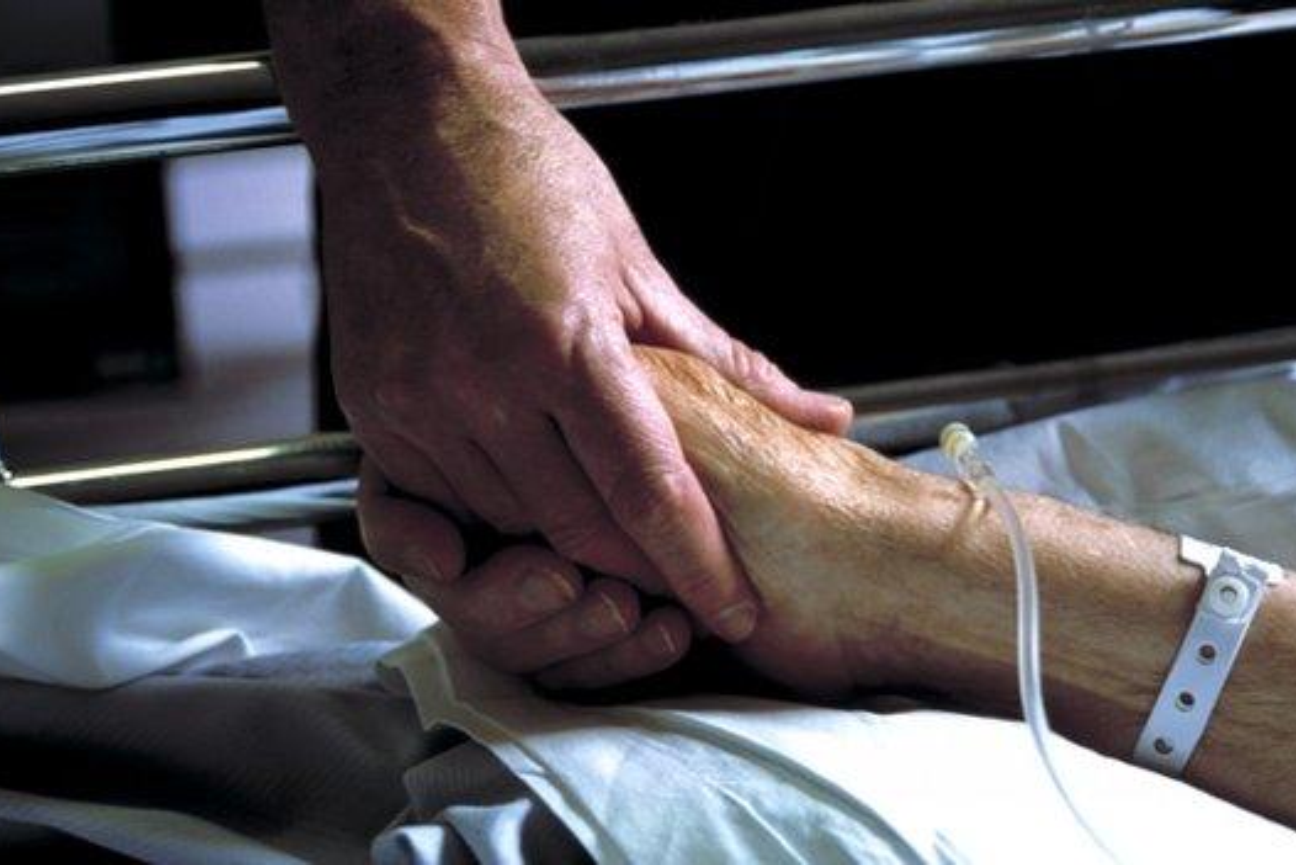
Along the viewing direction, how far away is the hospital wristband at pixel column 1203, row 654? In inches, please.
From the lens, the hospital wristband at pixel column 1203, row 654 is about 34.8 inches away.
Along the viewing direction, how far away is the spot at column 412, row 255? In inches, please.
From the lens, the spot at column 412, row 255 is about 35.3 inches away.
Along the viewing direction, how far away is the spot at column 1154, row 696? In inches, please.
From the lens, the spot at column 1154, row 696 is about 34.9 inches away.
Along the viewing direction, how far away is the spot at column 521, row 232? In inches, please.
From the lens, the spot at column 521, row 232 is about 35.1 inches away.
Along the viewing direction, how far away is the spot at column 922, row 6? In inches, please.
From the lens, the spot at column 922, row 6 is about 39.8 inches away.
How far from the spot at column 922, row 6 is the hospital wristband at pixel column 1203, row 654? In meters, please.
The segment joining the hospital wristband at pixel column 1203, row 654 and the spot at column 922, row 6 has a length of 0.243 meters.
